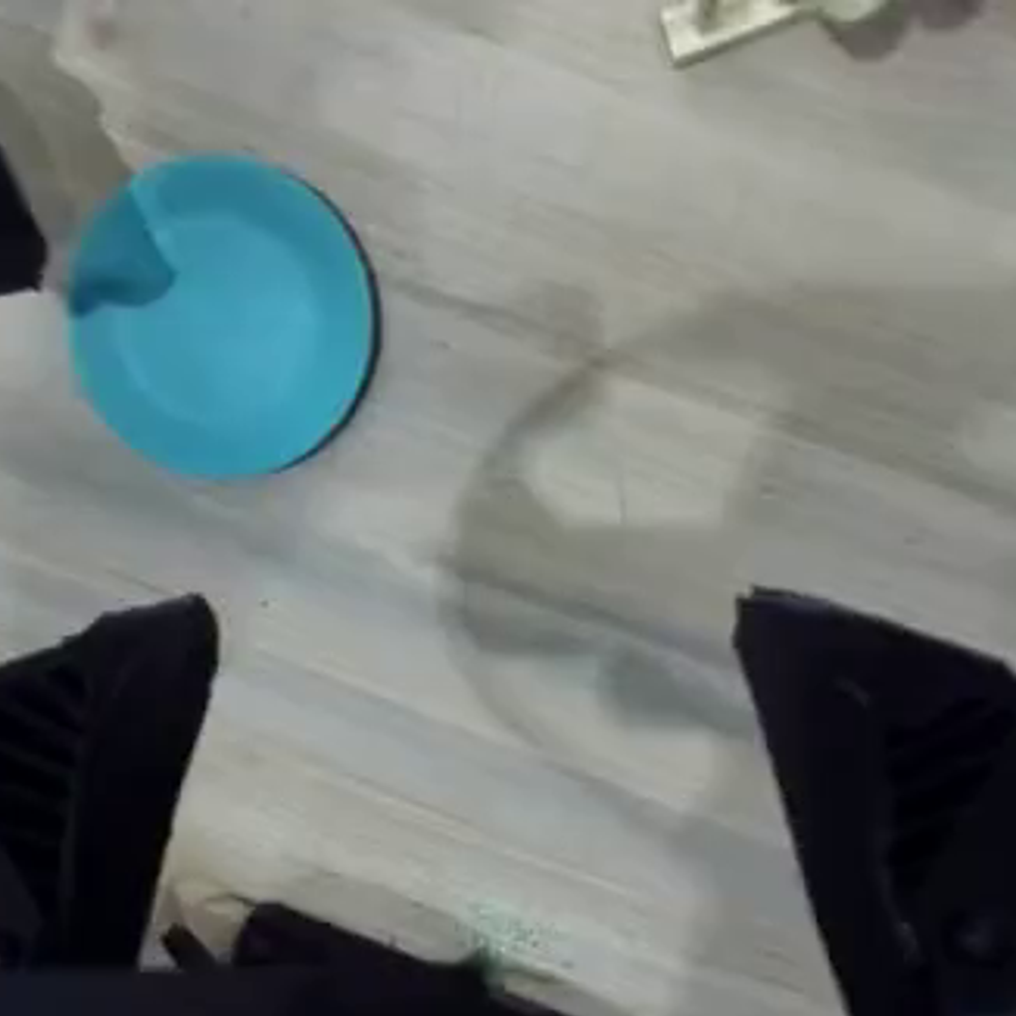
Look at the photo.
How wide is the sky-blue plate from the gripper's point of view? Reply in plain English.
Roughly 11.4 centimeters.
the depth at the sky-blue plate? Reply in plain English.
Roughly 41.5 centimeters from the viewpoint.
